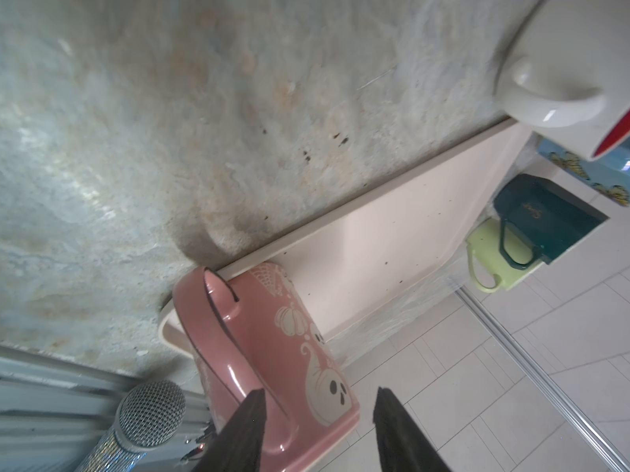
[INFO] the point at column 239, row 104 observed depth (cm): 12
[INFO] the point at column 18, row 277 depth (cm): 12
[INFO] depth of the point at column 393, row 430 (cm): 7
